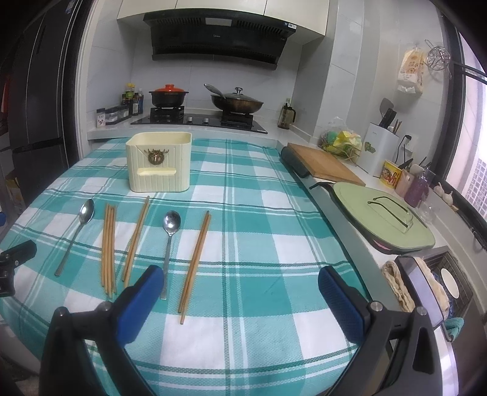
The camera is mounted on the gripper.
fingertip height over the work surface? Roughly 0.137 m
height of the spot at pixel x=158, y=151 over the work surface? Roughly 0.105 m
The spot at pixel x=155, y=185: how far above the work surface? Roughly 0.017 m
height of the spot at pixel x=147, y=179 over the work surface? Roughly 0.033 m
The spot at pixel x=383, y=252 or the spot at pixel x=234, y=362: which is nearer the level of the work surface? The spot at pixel x=234, y=362
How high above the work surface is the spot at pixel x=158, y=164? Roughly 0.072 m
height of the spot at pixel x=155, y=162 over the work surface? Roughly 0.078 m
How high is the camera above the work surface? Roughly 0.240 m
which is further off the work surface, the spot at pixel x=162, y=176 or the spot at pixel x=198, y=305 The spot at pixel x=162, y=176
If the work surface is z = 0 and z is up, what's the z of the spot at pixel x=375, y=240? Roughly 0.068 m
